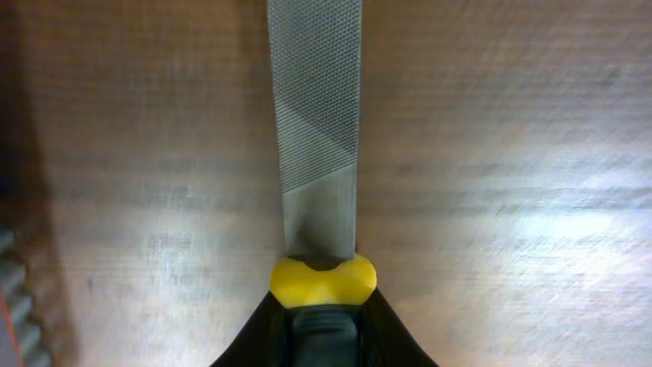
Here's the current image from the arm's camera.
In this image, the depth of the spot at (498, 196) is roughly 8.0 centimetres.
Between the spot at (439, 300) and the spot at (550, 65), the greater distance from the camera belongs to the spot at (439, 300).
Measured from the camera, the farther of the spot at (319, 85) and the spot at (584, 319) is the spot at (584, 319).
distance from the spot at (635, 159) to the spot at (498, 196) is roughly 3.1 centimetres
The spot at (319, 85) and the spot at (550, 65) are 4.7 centimetres apart.
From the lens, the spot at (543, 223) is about 8.3 centimetres away.
